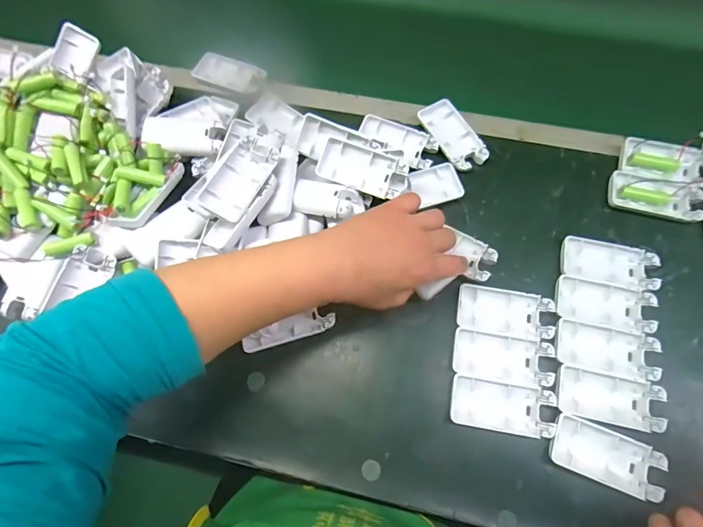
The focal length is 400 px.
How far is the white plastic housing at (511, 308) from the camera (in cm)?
41.0
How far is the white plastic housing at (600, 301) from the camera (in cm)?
40.8
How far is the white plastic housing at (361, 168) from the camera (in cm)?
43.5
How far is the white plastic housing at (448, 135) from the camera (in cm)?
48.1
